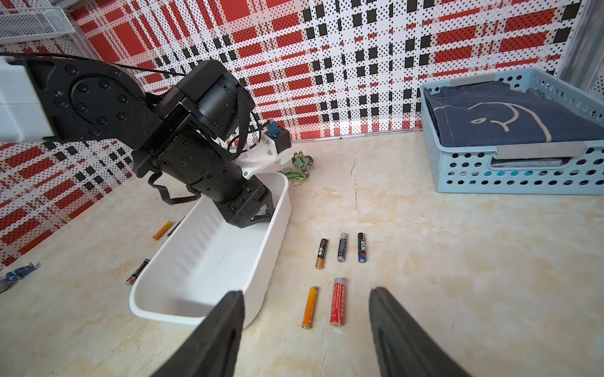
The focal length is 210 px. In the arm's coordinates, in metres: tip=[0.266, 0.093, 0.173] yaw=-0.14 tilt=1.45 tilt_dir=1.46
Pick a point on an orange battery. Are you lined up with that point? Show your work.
Orange battery: pixel (309, 313)
Where the gripper would land if lowered straight down: below the picture
Gap right in the picture ≈ -0.030 m
Gap up in the picture ≈ 0.079 m
Picture right, in the arm's axes = (cos(yaw), sin(yaw)) = (cos(-0.14), sin(-0.14)) = (0.990, -0.140)
Picture up, in the arm's axes = (-sin(yaw), cos(yaw)) = (0.140, 0.990)
Move = gap right × picture right + gap up × picture up = -0.030 × (0.990, -0.140) + 0.079 × (0.140, 0.990) = (-0.019, 0.082) m
Goal = tip + move = (0.266, 0.093) + (-0.019, 0.082) = (0.247, 0.175) m
Distance to move = √((-0.019)² + 0.082²) = 0.084 m
Lined up (within 0.02 m)? 0.084 ≥ 0.02, so no
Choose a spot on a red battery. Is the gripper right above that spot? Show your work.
Red battery: pixel (338, 300)
Where the gripper would land if lowered straight down: below the picture
Gap right in the picture ≈ 0.006 m
Gap up in the picture ≈ 0.087 m
Picture right, in the arm's axes = (cos(yaw), sin(yaw)) = (cos(-0.14), sin(-0.14)) = (0.990, -0.140)
Picture up, in the arm's axes = (-sin(yaw), cos(yaw)) = (0.140, 0.990)
Move = gap right × picture right + gap up × picture up = 0.006 × (0.990, -0.140) + 0.087 × (0.140, 0.990) = (0.018, 0.085) m
Goal = tip + move = (0.266, 0.093) + (0.018, 0.085) = (0.284, 0.178) m
Distance to move = √(0.018² + 0.085²) = 0.087 m
Lined up (within 0.02 m)? 0.087 ≥ 0.02, so no
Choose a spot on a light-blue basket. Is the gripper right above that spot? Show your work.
Light-blue basket: pixel (464, 172)
Where the gripper would land if lowered straight down: below the picture
Gap right in the picture ≈ 0.214 m
Gap up in the picture ≈ 0.220 m
Picture right, in the arm's axes = (cos(yaw), sin(yaw)) = (cos(-0.14), sin(-0.14)) = (0.990, -0.140)
Picture up, in the arm's axes = (-sin(yaw), cos(yaw)) = (0.140, 0.990)
Move = gap right × picture right + gap up × picture up = 0.214 × (0.990, -0.140) + 0.220 × (0.140, 0.990) = (0.243, 0.188) m
Goal = tip + move = (0.266, 0.093) + (0.243, 0.188) = (0.509, 0.281) m
Distance to move = √(0.243² + 0.188²) = 0.307 m
Lined up (within 0.02 m)? 0.307 ≥ 0.02, so no
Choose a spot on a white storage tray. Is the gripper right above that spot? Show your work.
White storage tray: pixel (215, 258)
Where the gripper would land if lowered straight down: below the picture
Gap right in the picture ≈ -0.189 m
Gap up in the picture ≈ 0.179 m
Picture right, in the arm's axes = (cos(yaw), sin(yaw)) = (cos(-0.14), sin(-0.14)) = (0.990, -0.140)
Picture up, in the arm's axes = (-sin(yaw), cos(yaw)) = (0.140, 0.990)
Move = gap right × picture right + gap up × picture up = -0.189 × (0.990, -0.140) + 0.179 × (0.140, 0.990) = (-0.162, 0.204) m
Goal = tip + move = (0.266, 0.093) + (-0.162, 0.204) = (0.104, 0.297) m
Distance to move = √((-0.162)² + 0.204²) = 0.260 m
Lined up (within 0.02 m)? 0.260 ≥ 0.02, so no
